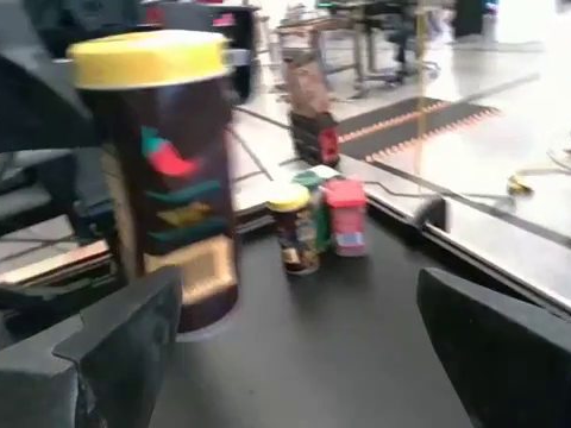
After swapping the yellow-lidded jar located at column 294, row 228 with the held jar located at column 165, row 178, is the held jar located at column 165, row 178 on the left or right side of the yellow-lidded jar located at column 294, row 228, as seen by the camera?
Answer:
right
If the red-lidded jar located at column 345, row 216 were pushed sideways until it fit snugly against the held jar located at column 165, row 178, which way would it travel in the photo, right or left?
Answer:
left
